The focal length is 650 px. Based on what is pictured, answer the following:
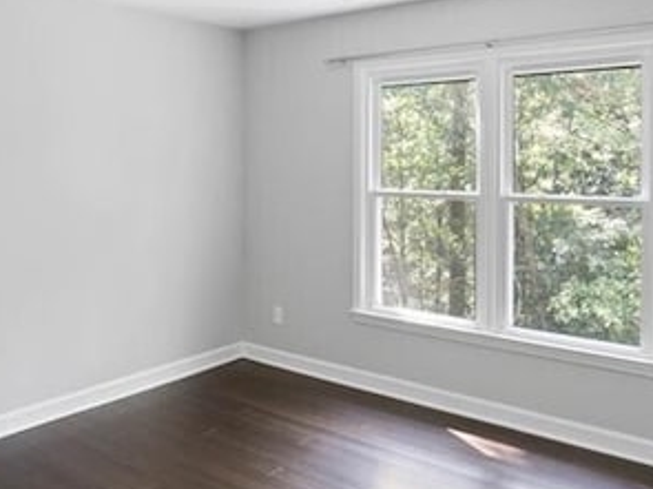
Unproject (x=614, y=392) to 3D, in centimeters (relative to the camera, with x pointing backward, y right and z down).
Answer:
(-358, 143, 73)

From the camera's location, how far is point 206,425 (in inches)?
145

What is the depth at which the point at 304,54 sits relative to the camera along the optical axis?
14.6ft

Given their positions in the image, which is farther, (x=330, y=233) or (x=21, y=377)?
(x=330, y=233)

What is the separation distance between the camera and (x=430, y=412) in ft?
13.2

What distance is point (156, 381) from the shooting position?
4313 mm

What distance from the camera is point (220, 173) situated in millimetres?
4702

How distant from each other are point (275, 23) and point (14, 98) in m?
1.95

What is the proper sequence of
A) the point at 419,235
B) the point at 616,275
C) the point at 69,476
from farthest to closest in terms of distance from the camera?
the point at 419,235
the point at 616,275
the point at 69,476

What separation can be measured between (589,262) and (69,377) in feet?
9.83

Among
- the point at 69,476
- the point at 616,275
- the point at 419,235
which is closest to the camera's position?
the point at 69,476

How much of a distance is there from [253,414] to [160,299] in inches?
40.5

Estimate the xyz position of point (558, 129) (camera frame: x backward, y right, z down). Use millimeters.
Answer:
(-3675, 1252, -648)

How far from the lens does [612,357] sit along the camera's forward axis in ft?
11.7

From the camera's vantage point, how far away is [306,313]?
4666 millimetres

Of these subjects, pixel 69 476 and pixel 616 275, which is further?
pixel 616 275

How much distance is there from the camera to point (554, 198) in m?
3.69

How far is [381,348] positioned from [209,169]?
1.72m

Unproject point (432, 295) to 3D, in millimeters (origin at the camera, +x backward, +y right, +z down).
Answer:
(-4232, 641, 300)

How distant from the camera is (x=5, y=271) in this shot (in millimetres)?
3394

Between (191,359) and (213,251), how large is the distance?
0.78 meters

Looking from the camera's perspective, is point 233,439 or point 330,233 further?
point 330,233

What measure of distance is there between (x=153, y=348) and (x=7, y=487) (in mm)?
1490
